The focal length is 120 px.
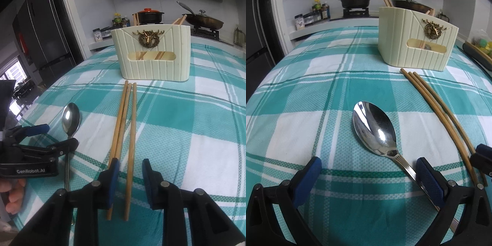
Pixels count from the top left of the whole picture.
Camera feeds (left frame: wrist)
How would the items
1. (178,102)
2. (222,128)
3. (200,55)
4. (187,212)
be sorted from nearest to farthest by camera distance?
(187,212), (222,128), (178,102), (200,55)

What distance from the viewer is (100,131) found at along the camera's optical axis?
16.9 centimetres

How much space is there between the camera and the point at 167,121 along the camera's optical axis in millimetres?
153

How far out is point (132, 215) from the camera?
0.086 m

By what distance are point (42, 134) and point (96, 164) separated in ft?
0.523

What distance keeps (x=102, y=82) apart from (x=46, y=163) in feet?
0.763

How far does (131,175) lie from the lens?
0.374ft

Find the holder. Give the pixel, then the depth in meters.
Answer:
(151,55), 0.194 meters

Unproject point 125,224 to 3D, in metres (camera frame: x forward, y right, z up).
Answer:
(0.081, 0.001, -0.097)

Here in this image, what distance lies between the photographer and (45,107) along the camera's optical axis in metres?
0.283

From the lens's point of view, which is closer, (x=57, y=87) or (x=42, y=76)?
(x=57, y=87)

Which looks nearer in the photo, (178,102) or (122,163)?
(122,163)

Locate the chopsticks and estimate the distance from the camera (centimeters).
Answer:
(132, 133), 14.9 centimeters

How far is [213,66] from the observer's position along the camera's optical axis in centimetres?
24.7

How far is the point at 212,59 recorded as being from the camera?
28.4 centimetres

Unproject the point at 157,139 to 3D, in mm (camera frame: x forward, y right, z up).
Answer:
(138, 43, -20)

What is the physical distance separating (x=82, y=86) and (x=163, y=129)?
0.818 ft

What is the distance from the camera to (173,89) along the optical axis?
0.200m

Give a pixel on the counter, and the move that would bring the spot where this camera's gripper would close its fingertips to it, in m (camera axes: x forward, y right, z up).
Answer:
(207, 132), offset (-0.002, 0.104, 0.034)

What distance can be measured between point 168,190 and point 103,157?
0.296ft
